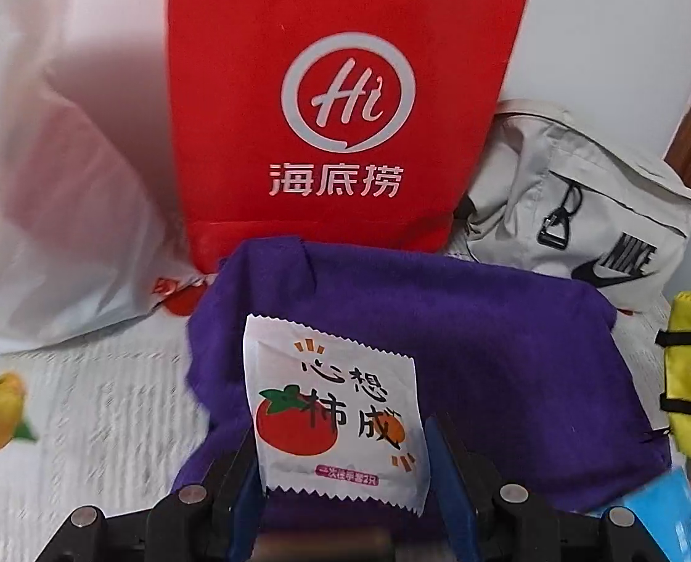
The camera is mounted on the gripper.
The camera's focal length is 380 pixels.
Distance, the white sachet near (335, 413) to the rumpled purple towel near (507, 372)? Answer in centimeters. The rumpled purple towel near (507, 372) lies at a distance from the white sachet near (335, 413) of about 22.4 cm.
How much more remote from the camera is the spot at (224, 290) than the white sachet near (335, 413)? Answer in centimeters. The camera's distance to the spot at (224, 290) is greater than its distance to the white sachet near (335, 413) by 14.7 cm.
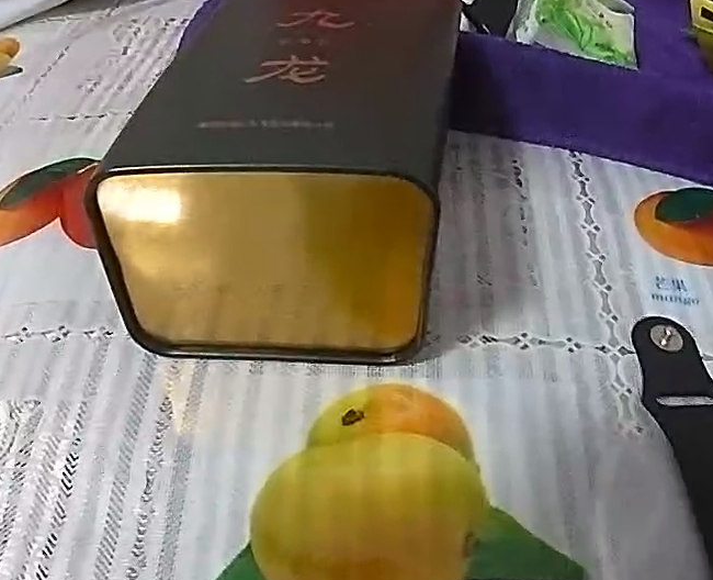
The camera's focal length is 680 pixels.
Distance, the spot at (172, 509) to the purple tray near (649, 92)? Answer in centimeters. The purple tray near (649, 92) lies at a distance from the spot at (172, 509) of about 20.9 cm.
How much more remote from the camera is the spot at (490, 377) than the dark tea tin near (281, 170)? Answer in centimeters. The camera's distance to the spot at (490, 377) is greater than its distance to the dark tea tin near (281, 170) by 3.8 cm.
